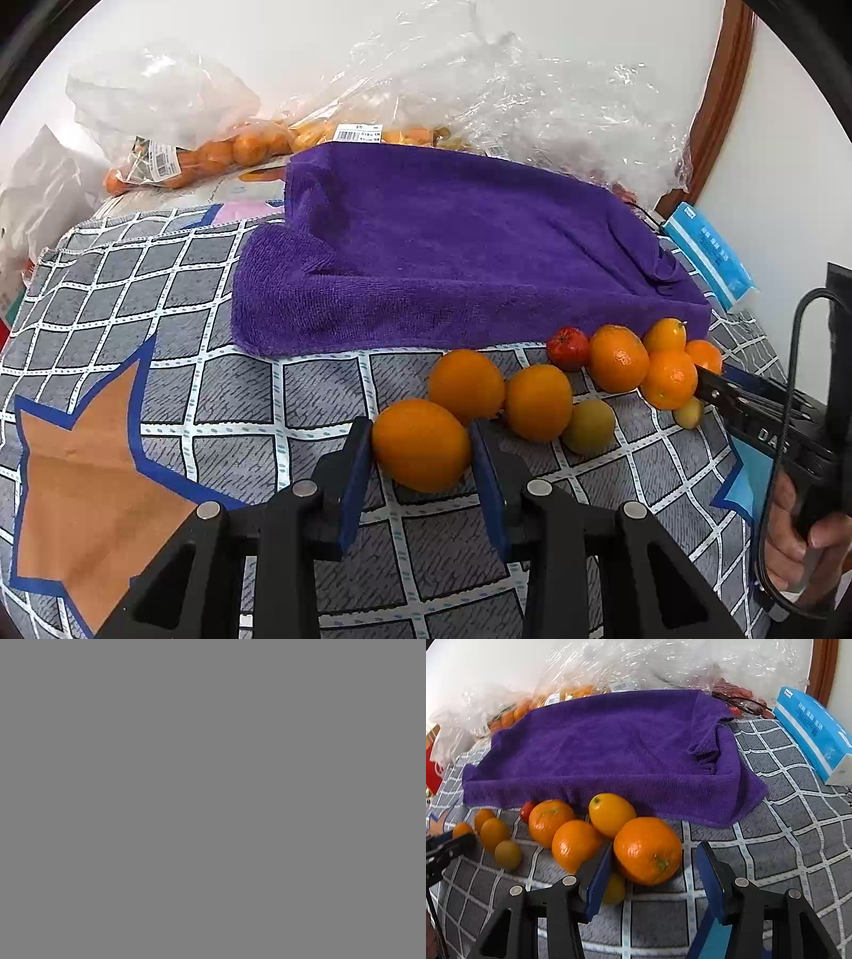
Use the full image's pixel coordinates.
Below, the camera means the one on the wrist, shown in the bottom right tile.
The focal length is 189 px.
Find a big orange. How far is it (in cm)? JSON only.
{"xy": [647, 850], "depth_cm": 9.8}
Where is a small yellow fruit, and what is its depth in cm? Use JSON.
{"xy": [614, 888], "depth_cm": 10.3}
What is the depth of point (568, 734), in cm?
25.5
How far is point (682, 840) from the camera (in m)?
0.135
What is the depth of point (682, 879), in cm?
11.7
